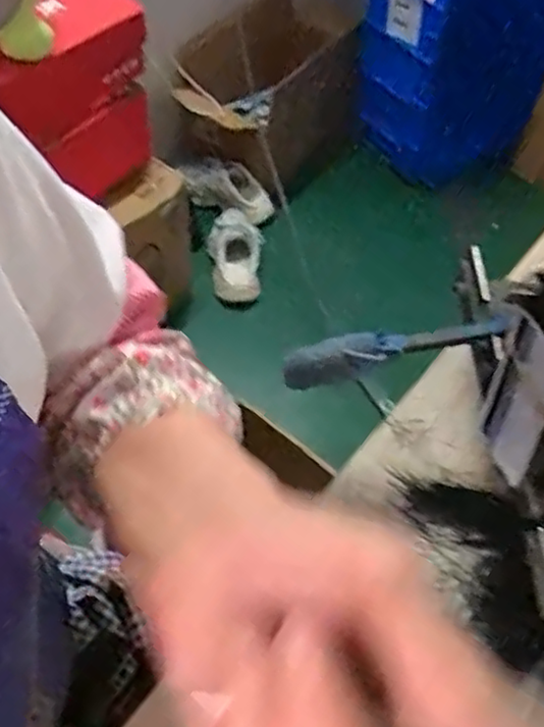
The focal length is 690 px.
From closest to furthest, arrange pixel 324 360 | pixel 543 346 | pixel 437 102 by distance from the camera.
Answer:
pixel 543 346 → pixel 324 360 → pixel 437 102

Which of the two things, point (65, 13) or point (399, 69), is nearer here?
point (65, 13)

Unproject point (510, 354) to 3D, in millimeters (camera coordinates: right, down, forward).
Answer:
(132, -5, 381)

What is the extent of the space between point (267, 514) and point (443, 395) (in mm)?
318

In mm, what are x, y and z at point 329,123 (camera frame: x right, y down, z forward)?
(138, -573, 1663)

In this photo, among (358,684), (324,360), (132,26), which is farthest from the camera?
(132,26)

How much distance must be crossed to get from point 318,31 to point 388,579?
68.08 inches

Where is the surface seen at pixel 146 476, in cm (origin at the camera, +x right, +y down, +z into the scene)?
(-4.7, 4.3, 25.9)

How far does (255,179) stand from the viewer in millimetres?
1543

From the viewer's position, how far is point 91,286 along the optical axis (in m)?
0.31

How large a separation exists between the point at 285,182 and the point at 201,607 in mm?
1580

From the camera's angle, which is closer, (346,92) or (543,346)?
(543,346)

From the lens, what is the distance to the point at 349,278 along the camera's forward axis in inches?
59.19

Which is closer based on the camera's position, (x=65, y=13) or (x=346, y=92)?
(x=65, y=13)

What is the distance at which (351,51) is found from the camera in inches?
62.76

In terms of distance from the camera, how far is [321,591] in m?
0.18

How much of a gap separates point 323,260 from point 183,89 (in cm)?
46.8

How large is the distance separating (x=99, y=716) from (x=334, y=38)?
1.57 meters

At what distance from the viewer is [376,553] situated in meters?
0.18

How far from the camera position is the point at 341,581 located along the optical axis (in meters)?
0.18

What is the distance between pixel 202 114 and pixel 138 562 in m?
1.40

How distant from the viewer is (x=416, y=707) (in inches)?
6.46

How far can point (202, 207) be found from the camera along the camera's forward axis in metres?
1.59
